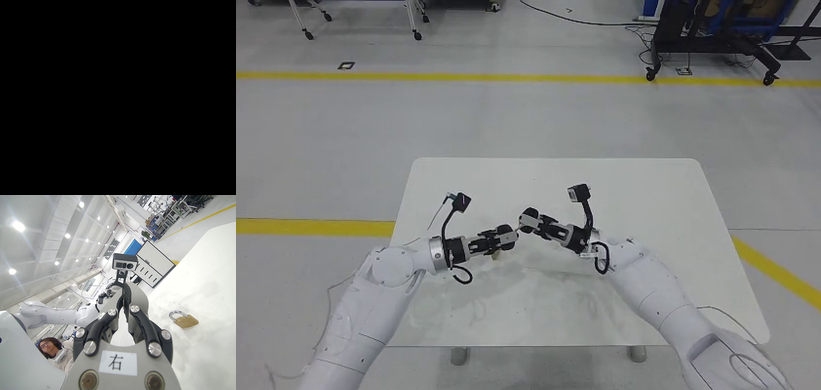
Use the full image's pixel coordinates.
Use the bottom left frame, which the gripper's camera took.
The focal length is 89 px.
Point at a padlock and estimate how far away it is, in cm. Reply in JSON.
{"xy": [186, 321], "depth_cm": 20.3}
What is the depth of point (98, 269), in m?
6.174
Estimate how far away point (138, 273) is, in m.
2.230
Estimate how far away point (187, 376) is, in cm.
14.6
